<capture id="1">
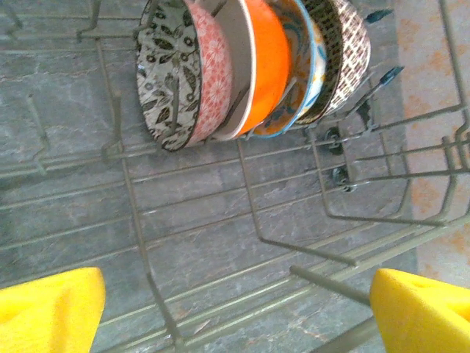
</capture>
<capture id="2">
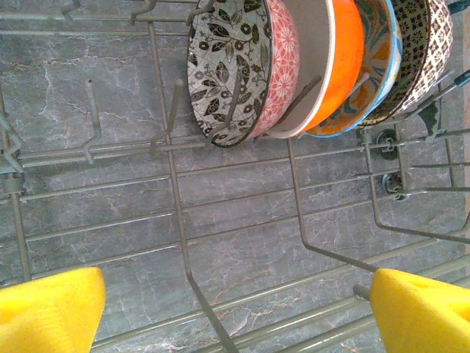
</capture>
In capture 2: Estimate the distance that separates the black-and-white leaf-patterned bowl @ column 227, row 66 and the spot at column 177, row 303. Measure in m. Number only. 0.216
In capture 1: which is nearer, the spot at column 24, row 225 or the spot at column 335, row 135 spot at column 24, row 225
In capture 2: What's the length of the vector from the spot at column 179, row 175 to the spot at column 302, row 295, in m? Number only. 0.178
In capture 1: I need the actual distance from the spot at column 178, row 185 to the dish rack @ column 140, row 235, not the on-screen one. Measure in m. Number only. 0.061
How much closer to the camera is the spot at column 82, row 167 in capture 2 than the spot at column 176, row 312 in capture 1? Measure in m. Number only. 0.038
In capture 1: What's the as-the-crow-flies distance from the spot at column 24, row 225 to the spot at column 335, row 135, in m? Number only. 0.326
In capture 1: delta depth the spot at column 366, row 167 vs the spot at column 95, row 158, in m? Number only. 0.131
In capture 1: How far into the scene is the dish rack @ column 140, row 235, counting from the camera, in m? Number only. 0.272
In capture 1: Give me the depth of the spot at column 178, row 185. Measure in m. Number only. 0.292
